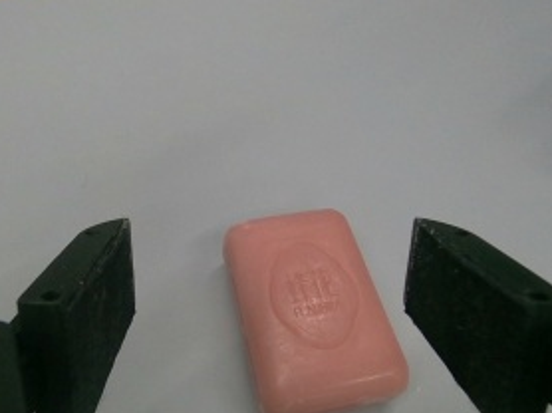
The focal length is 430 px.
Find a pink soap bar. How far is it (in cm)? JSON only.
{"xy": [328, 362], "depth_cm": 14.7}
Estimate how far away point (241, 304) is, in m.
0.165
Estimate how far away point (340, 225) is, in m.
0.179
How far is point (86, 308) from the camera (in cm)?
7.4
